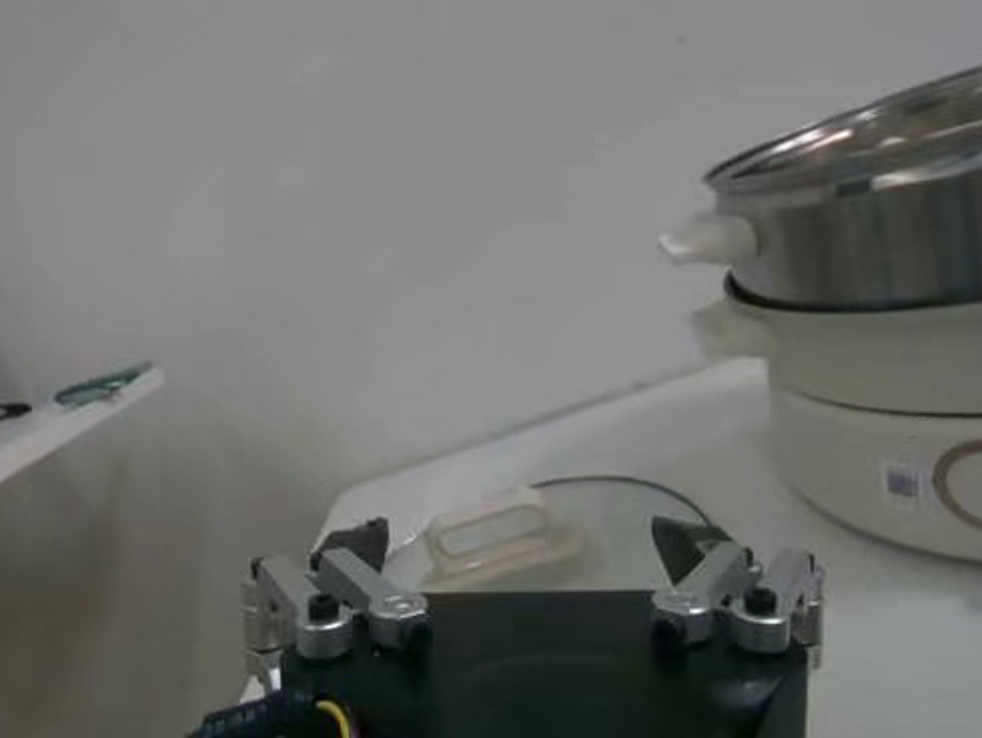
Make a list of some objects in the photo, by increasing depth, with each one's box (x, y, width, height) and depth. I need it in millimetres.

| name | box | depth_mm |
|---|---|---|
| beige plastic handle | [659, 211, 99, 54] | 371 |
| beige plastic handle | [691, 299, 87, 58] | 404 |

